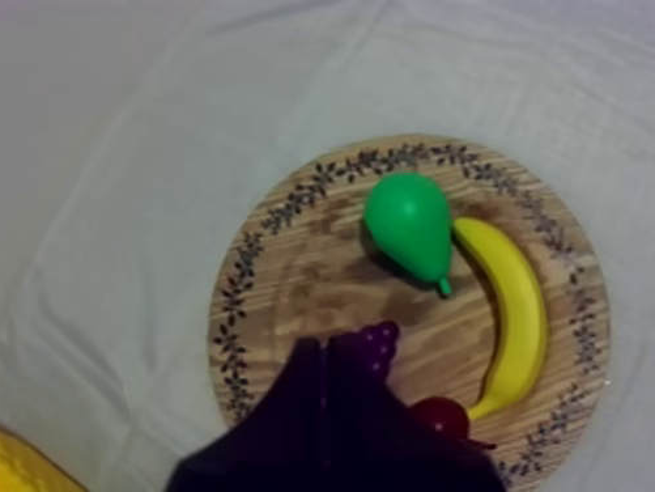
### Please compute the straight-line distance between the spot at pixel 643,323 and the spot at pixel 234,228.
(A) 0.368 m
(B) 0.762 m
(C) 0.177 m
A

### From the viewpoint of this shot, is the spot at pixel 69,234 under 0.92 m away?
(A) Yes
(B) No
A

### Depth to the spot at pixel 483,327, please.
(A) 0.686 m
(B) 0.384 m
B

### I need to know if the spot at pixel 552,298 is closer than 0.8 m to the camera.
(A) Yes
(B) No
A

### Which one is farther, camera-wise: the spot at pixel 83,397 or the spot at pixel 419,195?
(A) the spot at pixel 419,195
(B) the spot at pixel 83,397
B

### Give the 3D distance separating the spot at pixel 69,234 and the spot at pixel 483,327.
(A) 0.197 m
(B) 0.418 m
B

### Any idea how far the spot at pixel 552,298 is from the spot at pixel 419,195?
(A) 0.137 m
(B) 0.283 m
A

